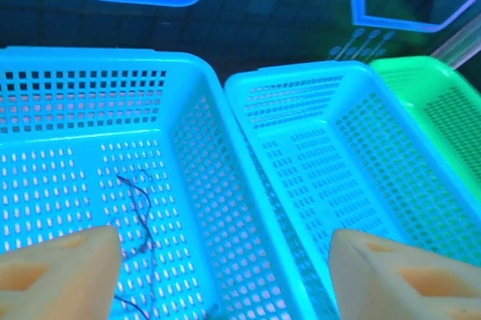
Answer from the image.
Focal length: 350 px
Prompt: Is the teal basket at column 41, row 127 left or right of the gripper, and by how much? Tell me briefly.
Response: From here, 0.198 metres left.

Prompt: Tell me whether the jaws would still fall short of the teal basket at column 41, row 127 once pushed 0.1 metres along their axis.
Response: Yes.

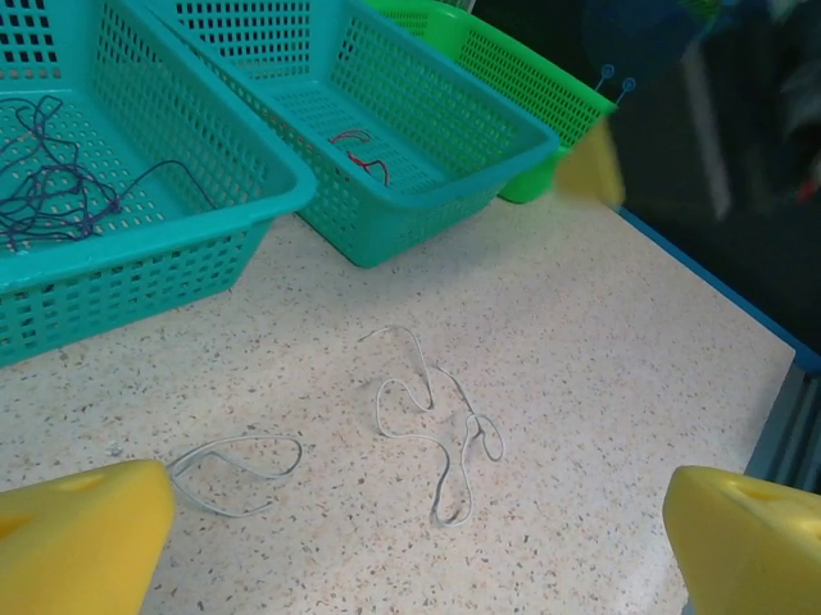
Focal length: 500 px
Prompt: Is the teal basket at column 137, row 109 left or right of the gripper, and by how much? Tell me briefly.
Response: From here, 0.235 metres left.

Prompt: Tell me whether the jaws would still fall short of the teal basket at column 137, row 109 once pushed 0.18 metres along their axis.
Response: Yes.

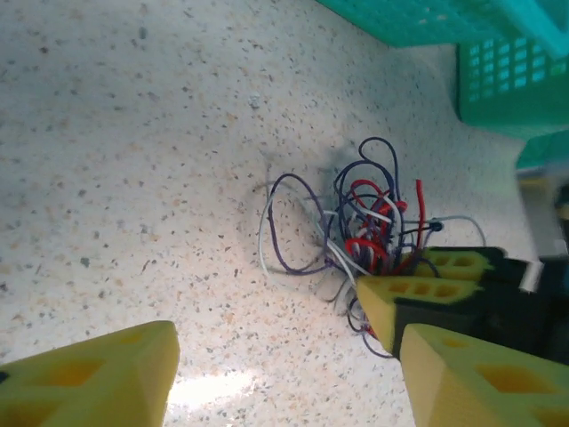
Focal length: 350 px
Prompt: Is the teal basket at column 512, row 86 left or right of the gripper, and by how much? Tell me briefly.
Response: From here, 0.179 metres right.

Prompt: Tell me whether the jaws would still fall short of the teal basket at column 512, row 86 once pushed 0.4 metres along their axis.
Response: No.

